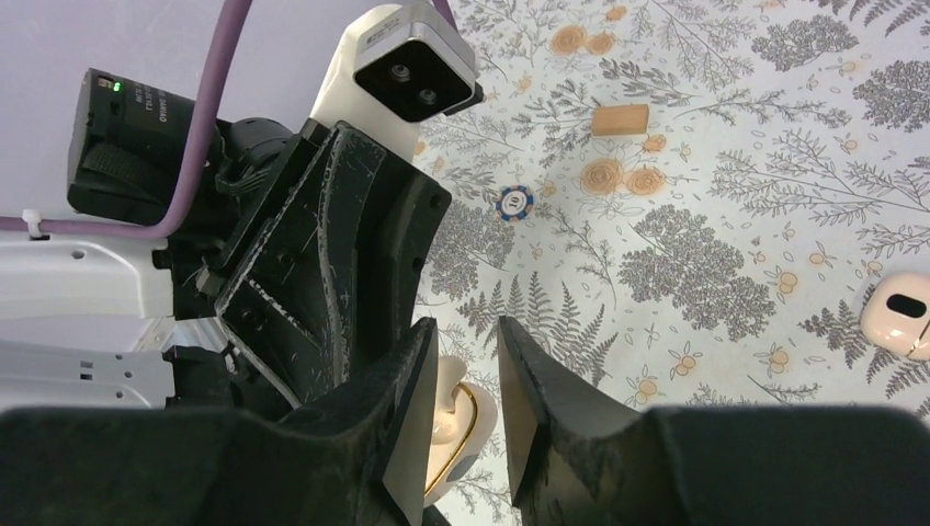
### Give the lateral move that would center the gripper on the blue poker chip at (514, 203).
0.047 m to the right, roughly.

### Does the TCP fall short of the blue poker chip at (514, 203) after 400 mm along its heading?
No.

